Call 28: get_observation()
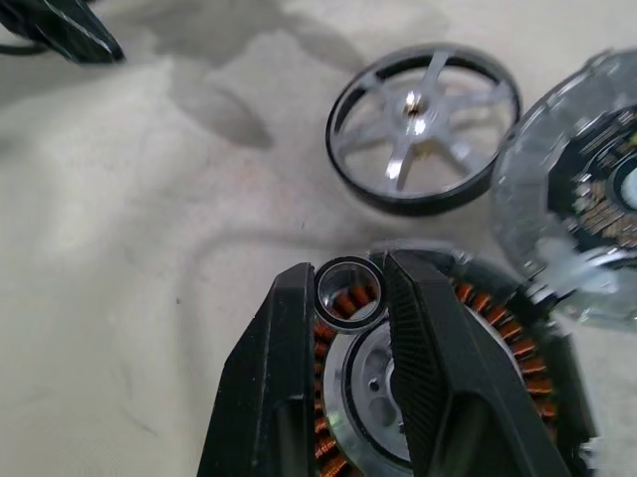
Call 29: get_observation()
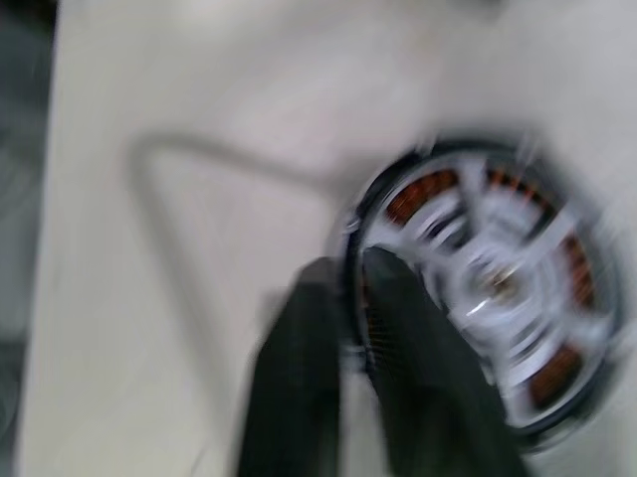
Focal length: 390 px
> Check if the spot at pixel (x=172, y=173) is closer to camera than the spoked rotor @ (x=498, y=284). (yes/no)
no
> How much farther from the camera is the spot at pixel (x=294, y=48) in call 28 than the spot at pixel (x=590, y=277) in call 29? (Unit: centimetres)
10.3
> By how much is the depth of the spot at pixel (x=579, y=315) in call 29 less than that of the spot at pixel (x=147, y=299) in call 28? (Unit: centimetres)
4.8
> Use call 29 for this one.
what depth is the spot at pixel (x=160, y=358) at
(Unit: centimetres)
12.7
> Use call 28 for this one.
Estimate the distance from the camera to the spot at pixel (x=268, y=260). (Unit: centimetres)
17.0
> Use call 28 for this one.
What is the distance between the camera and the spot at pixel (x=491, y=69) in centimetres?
16.4
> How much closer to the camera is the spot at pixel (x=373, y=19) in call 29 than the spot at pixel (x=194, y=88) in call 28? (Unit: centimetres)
7.1
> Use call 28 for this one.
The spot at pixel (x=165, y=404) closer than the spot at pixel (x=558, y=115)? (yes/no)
no
